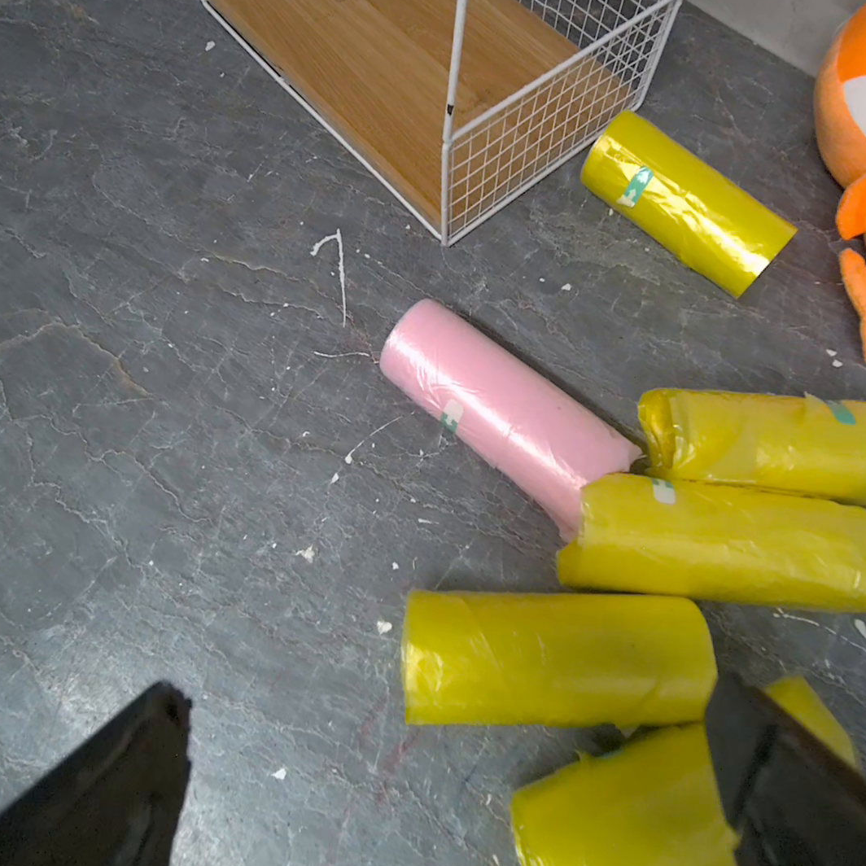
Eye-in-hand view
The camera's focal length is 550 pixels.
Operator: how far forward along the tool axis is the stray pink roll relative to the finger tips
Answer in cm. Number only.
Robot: 18.1
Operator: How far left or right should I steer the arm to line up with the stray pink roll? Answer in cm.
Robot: right: 1.5
